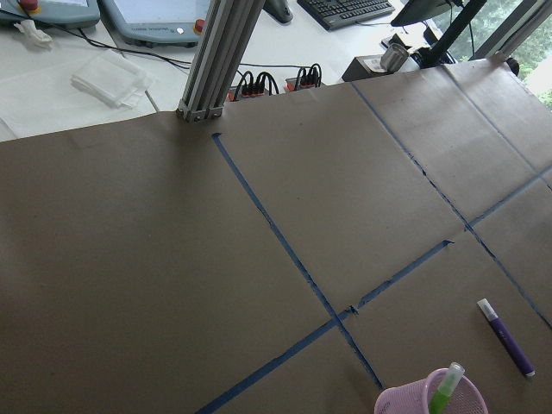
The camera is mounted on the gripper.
Pick the farther one: the spot at pixel x=237, y=116 or the spot at pixel x=535, y=148.
Answer: My answer is the spot at pixel x=535, y=148.
What's the camera depth reading for the spot at pixel x=84, y=331?
Answer: Looks like 421 millimeters.
For this image, is the spot at pixel x=70, y=20 less than 310 millimeters away from the camera? Reply YES or NO.
Answer: NO.
Of the spot at pixel x=247, y=167 and the spot at pixel x=461, y=98, is the latter farther from the camera? Reply YES or NO.
Answer: YES.
Please tell me the depth of the spot at pixel x=182, y=178 as seen from the camera.
Answer: Its depth is about 574 millimeters.
What is the direct line distance between the spot at pixel x=535, y=148 and the spot at pixel x=70, y=20?
Answer: Roughly 1174 millimeters in a straight line.
